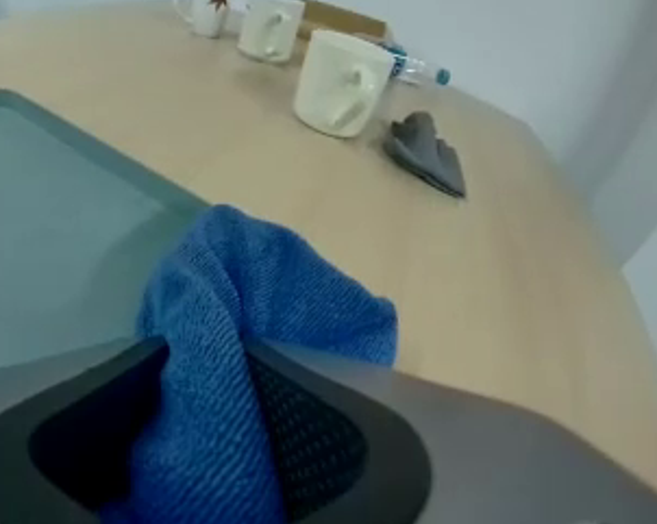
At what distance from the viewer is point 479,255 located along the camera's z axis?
27.2 centimetres

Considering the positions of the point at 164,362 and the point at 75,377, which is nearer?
the point at 75,377

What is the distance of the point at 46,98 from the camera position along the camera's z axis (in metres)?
0.19

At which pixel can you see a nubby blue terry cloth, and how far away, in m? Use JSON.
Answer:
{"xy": [268, 285], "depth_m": 0.121}

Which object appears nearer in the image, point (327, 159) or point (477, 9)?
point (327, 159)

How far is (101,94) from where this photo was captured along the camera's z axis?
0.22 metres

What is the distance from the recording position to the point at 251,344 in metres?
0.10

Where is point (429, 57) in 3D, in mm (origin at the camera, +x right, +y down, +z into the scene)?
(267, -454, 702)

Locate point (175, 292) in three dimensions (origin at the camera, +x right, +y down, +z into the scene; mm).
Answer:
(-49, 12, 102)

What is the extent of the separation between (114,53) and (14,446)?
1.415ft

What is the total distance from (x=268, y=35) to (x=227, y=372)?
45.7cm

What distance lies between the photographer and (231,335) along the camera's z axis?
97 millimetres

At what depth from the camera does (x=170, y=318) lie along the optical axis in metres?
0.10

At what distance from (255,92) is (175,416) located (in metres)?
0.34

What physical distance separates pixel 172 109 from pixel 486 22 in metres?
0.74

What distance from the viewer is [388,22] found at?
2.179 feet

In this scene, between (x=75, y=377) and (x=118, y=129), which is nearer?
(x=75, y=377)

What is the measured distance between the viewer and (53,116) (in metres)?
0.16
